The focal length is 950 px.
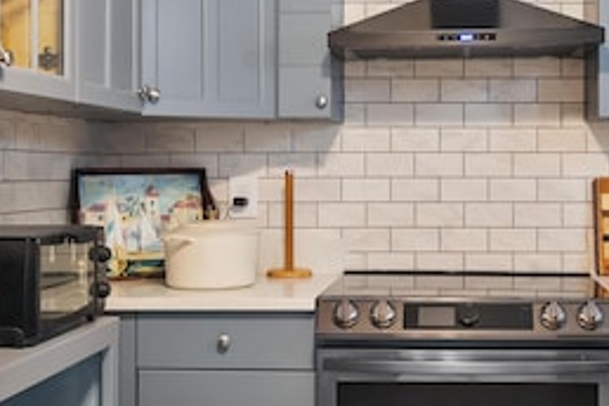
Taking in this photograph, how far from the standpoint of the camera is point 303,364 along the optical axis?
2551 millimetres

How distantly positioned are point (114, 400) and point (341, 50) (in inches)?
44.6

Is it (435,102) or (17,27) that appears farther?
(435,102)

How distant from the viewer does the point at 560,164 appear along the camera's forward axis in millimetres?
3021

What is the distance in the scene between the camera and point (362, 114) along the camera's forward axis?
3.13 meters

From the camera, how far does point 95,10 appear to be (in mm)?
2459

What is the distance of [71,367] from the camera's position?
2272mm

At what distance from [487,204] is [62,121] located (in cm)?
135

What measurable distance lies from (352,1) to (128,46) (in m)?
0.78

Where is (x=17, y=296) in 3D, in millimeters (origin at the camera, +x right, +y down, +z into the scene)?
(-558, 182, 2013)

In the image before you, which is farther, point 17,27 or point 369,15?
point 369,15

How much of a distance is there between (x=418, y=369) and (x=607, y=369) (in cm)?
49

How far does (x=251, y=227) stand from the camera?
2795mm

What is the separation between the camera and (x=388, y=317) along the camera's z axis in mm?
2462

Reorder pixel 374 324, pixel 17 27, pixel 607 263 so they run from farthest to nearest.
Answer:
pixel 607 263
pixel 374 324
pixel 17 27

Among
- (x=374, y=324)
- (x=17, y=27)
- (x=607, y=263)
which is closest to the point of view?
(x=17, y=27)

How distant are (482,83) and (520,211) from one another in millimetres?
438

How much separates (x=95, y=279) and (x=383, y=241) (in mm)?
1090

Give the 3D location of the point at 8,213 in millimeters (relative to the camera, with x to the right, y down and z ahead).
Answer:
(-771, 24, 2684)

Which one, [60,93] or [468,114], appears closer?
[60,93]

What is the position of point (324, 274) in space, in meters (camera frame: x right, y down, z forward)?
(0.07, 0.23, 3.11)

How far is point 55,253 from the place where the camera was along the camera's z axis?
211cm

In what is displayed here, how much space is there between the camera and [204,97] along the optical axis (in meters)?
2.85
